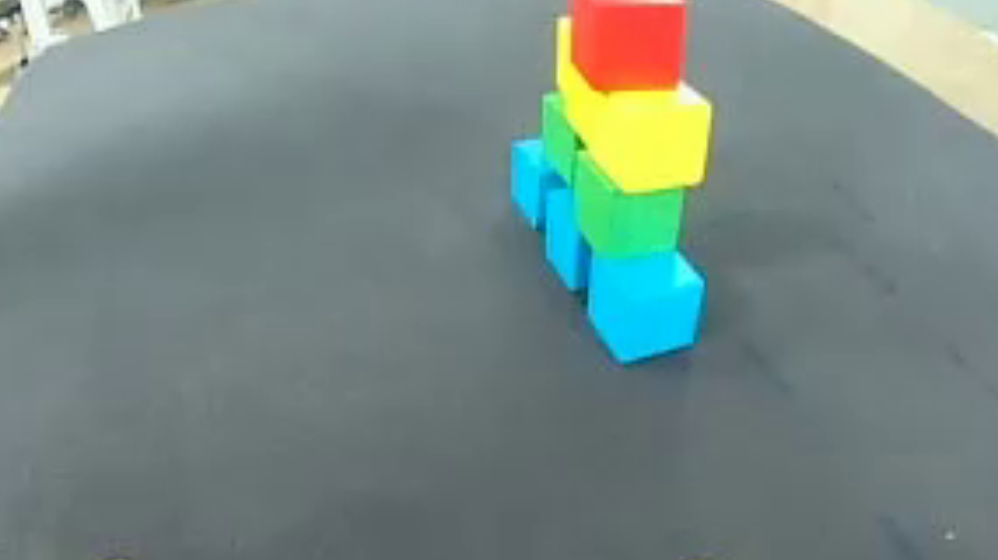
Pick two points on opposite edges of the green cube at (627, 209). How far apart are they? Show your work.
True span ≈ 3.8 cm
Opposite edges: (575, 201), (682, 219)
Apparent span = √((682 − 575)² + (219 − 201)²) = 109 px
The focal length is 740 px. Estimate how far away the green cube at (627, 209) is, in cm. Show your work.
Depth = focal length × true span / apparent span = 740 × 3.8 / 109 = 25.8 cm
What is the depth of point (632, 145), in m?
0.222
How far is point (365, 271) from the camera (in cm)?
30.8
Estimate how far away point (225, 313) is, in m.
0.295
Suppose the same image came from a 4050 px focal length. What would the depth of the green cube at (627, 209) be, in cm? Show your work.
Depth = focal length × true span / apparent span = 4050 × 3.8 / 109 = 141.2 cm
